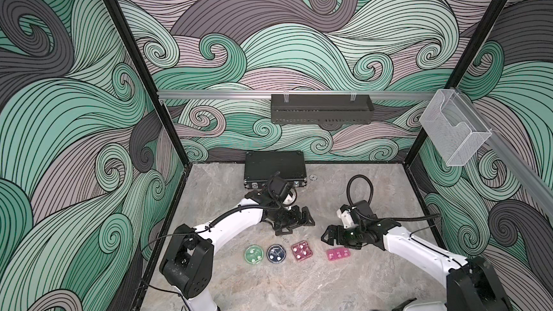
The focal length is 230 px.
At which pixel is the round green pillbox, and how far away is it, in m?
(254, 254), 0.903 m
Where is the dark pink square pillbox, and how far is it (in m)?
(301, 250), 0.911 m
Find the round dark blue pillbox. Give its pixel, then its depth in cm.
(275, 254), 90.4 cm
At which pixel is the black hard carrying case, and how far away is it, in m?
(288, 167), 1.154 m
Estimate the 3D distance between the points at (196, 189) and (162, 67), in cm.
53.4
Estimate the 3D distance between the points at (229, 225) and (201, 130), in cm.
75.9
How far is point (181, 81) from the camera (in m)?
0.952
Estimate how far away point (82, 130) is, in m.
0.646
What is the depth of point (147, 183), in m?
0.948
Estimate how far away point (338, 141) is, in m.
1.186
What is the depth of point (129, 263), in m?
0.839
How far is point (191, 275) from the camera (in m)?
0.453
